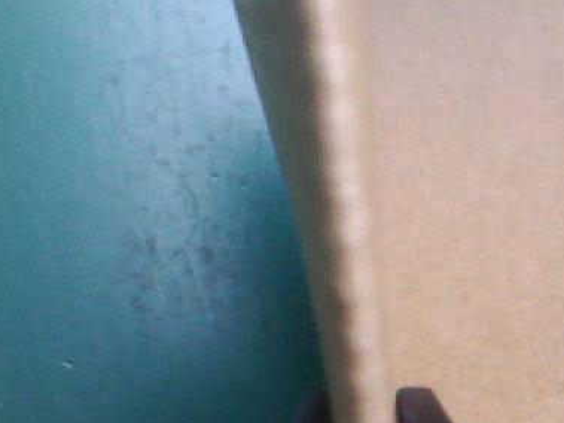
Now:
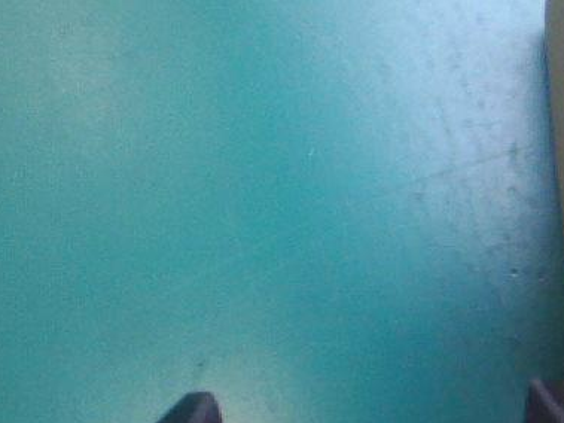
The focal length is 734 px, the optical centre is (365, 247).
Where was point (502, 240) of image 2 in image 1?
[204, 140]
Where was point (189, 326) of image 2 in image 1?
out of view
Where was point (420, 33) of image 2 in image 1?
out of view
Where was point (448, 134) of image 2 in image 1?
[156, 19]
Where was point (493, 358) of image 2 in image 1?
[180, 268]
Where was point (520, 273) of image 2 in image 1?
[220, 178]
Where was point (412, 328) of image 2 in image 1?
[88, 227]
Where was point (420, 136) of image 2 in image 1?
[124, 14]
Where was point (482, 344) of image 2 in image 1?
[170, 252]
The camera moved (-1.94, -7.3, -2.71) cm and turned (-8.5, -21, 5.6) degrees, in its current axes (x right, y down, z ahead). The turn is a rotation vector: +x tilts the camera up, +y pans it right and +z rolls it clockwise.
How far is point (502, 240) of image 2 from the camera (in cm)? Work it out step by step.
In image 1: (204, 140)
Lens distortion: small
Without the rotation = (204, 140) rotated by (8.5, 21, -5.6) degrees = (460, 30)
Parallax in y = 30 − 240 = -210 px
Pixels from centre = 30 − 247 = -217 px
Depth = (focal length × move down − pixels from centre × move ahead) ÷ parallax = (734 × (-7.3) − (-217) × (-2.71)) ÷ (-210) = (-5358.2 − 588.07) ÷ (-210) = -5946.27 ÷ (-210) = 28.3 cm
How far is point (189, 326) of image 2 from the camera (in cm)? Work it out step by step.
In image 1: out of view, so can't triangulate
Depth ≈ 30.7 cm
